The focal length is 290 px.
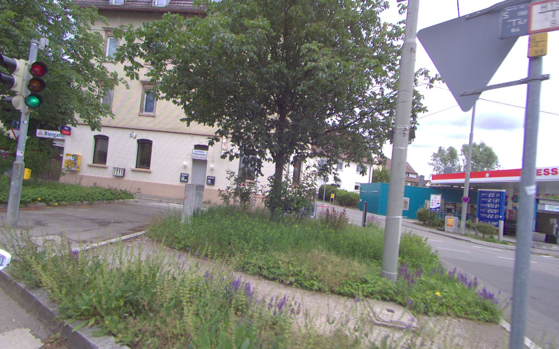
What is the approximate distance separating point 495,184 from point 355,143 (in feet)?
88.2

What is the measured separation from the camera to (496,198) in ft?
64.0

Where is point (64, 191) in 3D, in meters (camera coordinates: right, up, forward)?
(-7.18, -0.30, 9.54)

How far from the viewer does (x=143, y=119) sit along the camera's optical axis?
741 inches

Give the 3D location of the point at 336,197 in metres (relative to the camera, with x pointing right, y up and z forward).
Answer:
(7.06, -1.89, 36.33)

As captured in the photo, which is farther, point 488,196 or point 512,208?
point 512,208

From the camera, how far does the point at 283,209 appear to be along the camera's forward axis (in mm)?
7840

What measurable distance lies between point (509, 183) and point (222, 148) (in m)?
24.5

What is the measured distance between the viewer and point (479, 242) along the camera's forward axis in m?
17.4

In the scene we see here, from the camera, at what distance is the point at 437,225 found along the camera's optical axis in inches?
897

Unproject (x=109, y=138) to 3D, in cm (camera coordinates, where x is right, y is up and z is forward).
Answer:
(-1133, 278, 1897)

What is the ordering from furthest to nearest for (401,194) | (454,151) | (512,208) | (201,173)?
(454,151) → (512,208) → (201,173) → (401,194)

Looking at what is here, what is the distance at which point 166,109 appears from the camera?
18663 mm

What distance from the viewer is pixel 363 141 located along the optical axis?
8789mm

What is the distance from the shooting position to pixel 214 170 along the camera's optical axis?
18.4 metres

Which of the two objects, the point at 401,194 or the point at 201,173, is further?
the point at 201,173

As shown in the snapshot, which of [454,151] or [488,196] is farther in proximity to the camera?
[454,151]

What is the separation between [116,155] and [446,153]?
47304 millimetres

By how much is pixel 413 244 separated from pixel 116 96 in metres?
19.9

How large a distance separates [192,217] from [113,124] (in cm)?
1653

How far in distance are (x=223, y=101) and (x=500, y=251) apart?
15234 millimetres

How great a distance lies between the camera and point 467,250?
12355mm

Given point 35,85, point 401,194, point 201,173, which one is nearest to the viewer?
point 401,194
